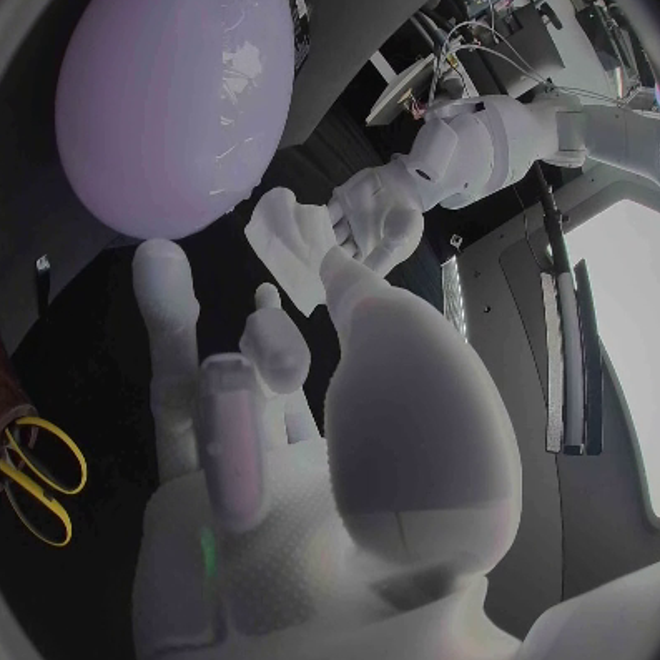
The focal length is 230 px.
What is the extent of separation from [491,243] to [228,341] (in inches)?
108.07

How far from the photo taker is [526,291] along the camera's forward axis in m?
1.48

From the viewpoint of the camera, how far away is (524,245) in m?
1.72

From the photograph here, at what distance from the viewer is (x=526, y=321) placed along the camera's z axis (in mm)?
1365

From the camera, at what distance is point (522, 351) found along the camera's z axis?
128.2cm

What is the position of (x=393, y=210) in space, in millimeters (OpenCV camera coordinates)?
(69, -105, 226)

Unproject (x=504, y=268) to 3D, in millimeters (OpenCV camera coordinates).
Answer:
(1722, -496, 1785)

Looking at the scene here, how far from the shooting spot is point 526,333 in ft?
4.34

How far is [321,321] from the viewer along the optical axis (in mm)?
867

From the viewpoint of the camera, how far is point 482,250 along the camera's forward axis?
2.15 m

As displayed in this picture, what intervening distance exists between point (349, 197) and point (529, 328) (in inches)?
73.20

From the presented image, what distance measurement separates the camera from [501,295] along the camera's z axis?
65.73 inches

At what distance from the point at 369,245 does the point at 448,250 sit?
2.77 metres
